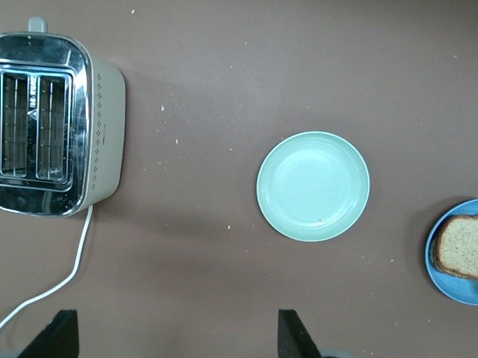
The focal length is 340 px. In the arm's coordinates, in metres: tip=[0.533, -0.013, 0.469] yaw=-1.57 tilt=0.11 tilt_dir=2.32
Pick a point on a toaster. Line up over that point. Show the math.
Toaster: at (52, 99)
Spot straight below the gripper: (216, 180)
Error right in the picture ≈ -0.216 m
Error up in the picture ≈ 0.138 m
Picture right, in the arm's axes = (cos(yaw), sin(yaw)) = (cos(-1.57), sin(-1.57)) = (0.001, -1.000)
Picture up, in the arm's axes = (-sin(yaw), cos(yaw)) = (1.000, 0.001)
Move = error right × picture right + error up × picture up = -0.216 × (0.001, -1.000) + 0.138 × (1.000, 0.001) = (0.138, 0.216) m
New position = tip + move = (0.533, -0.013) + (0.138, 0.216) = (0.671, 0.203) m
Distance to move = √(0.138² + 0.216²) = 0.256 m
Lined up before moving (within 0.02 m)? 0.256 ≥ 0.02, so no
